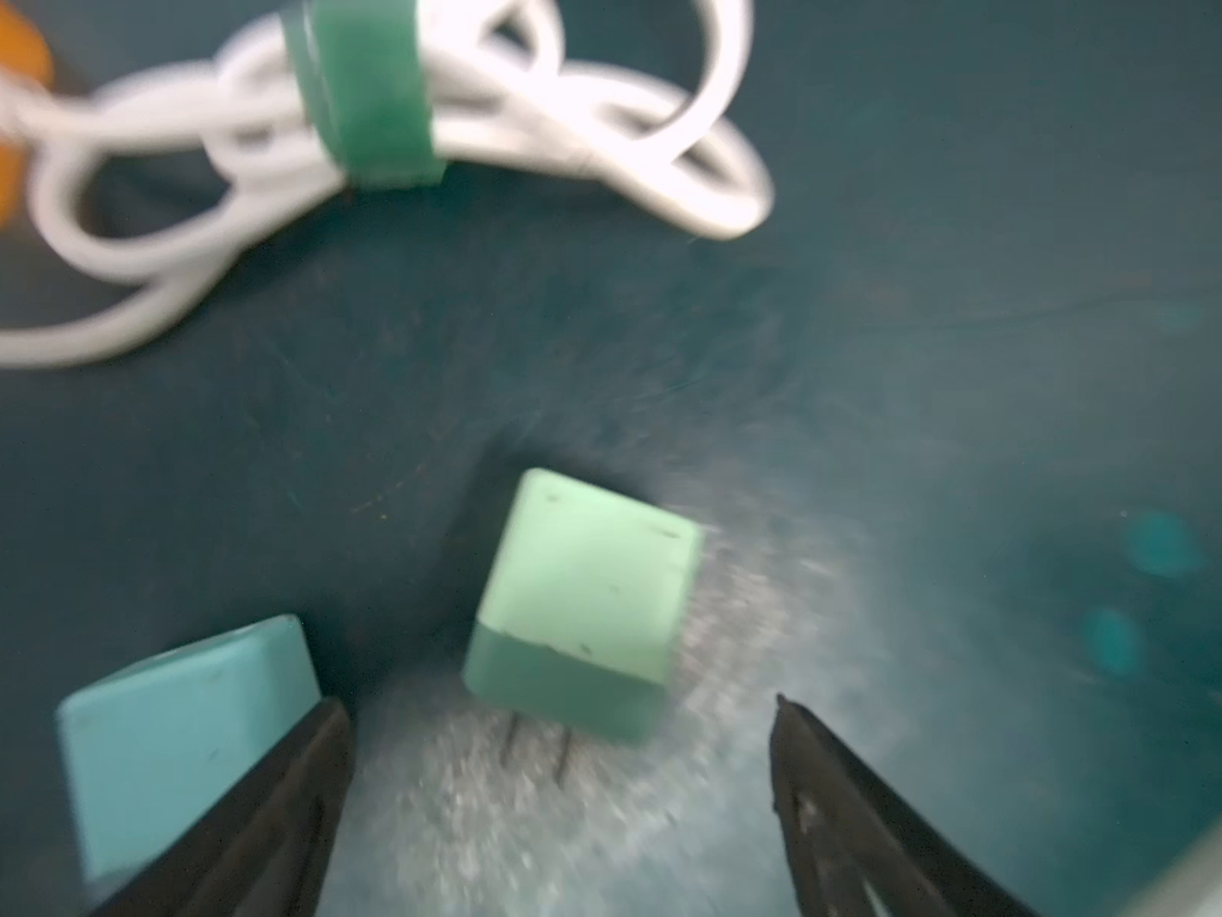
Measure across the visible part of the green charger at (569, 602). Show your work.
True span: about 3.9 cm
Edge pixels: (488, 578), (680, 635)
Span in pixels = sqrt((680 - 488)^2 + (635 - 578)^2) = 200 px
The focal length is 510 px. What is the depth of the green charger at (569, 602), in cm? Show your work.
Depth = focal length * true span / span in pixels = 510 * 3.9 / 200 = 9.9 cm
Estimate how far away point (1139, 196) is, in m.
0.14
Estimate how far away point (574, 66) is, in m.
0.13
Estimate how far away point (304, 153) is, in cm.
10.9
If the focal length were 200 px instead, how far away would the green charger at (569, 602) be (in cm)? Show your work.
Depth = focal length * true span / span in pixels = 200 * 3.9 / 200 = 3.9 cm
